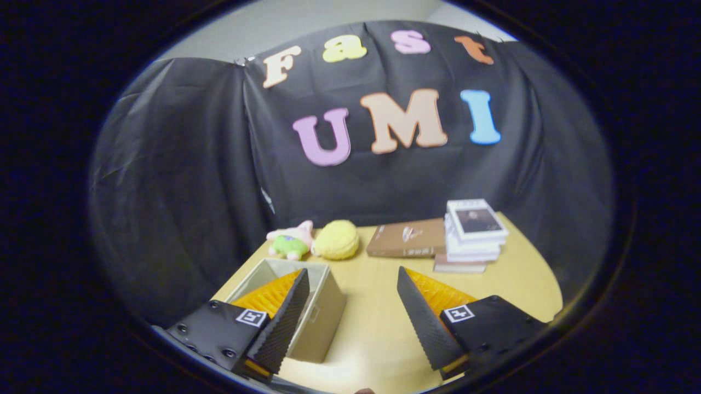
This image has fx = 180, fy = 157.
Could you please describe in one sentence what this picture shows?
A fisheye view past two black and orange gripper jaws shows a light wooden table with a storage box, soft toys, a brown box-like item and a stack of books, in front of a dark cloth with colourful letters spelling "Fast UMI".
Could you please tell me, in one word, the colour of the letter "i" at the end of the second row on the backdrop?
Blue
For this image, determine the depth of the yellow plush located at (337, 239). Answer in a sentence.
In camera coordinates, the yellow plush located at (337, 239) has a depth of 60.7 cm.
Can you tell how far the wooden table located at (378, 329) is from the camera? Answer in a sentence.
From the look of it, the wooden table located at (378, 329) is 32.8 cm from the camera.
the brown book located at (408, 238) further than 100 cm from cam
nope
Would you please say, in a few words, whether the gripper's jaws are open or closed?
They are open.
